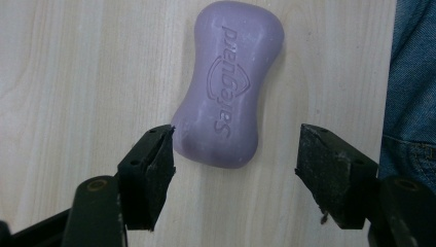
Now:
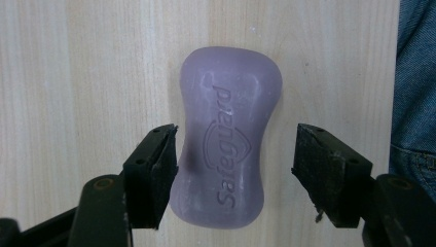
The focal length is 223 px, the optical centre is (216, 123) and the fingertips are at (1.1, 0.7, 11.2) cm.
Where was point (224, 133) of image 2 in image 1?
[227, 68]
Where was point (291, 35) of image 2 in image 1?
[297, 7]
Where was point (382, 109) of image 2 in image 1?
[377, 80]
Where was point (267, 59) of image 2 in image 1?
[273, 15]
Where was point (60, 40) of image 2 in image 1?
out of view
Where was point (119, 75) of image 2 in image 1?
[143, 26]
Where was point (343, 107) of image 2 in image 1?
[341, 75]
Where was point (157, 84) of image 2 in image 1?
[175, 38]
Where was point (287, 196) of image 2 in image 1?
[281, 156]
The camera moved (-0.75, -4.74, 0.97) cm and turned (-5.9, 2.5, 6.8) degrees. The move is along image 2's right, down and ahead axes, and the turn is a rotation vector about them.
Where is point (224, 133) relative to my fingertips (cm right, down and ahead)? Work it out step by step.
Same point in image 1: (227, 68)
Lens distortion: small
With the camera's turn undone = (227, 68) rotated by (5.9, -2.5, -6.8) degrees = (209, 43)
Shift in y = 43 - 133 = -90 px
Pixels from centre = 43 - 123 = -80 px
Depth = (focal length × move down - pixels from centre × move ahead) / shift = (223 × (-4.74) - (-80) × 0.97) / (-90) = (-1057.02 - (-77.6)) / (-90) = -979.42 / (-90) = 10.9 cm
Right of the camera = (x - centre x) × depth / focal length = (224 - 216) × 10.9 / 223 = 0.4 cm
Down from the camera = (y - centre y) × depth / focal length = (133 - 123) × 10.9 / 223 = 0.5 cm
From the fingertips = (right, down, depth) - fingertips = (0.4, 0.5, 10.9) - (1.1, 0.7, 11.2) = (-0.7, -0.2, -0.3) cm
Is that point where the fingertips would close? yes
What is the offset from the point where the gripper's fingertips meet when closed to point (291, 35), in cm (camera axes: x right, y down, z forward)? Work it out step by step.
Same point in image 1: (297, 7)
Lens distortion: small
With the camera's turn undone = (297, 7) rotated by (5.9, -2.5, -6.8) degrees = (275, -31)
Shift in y = -31 - 35 = -66 px
Pixels from centre = -31 - 123 = -154 px
Depth = (focal length × move down - pixels from centre × move ahead) / shift = (223 × (-4.74) - (-154) × 0.97) / (-66) = (-1057.02 - (-149.38)) / (-66) = -907.64 / (-66) = 13.8 cm
Right of the camera = (x - centre x) × depth / focal length = (291 - 216) × 13.8 / 223 = 4.6 cm
Down from the camera = (y - centre y) × depth / focal length = (35 - 123) × 13.8 / 223 = -5.4 cm
From the fingertips = (right, down, depth) - fingertips = (4.6, -5.4, 13.8) - (1.1, 0.7, 11.2) = (3.5, -6.1, 2.6) cm
Is that point where the fingertips would close? no
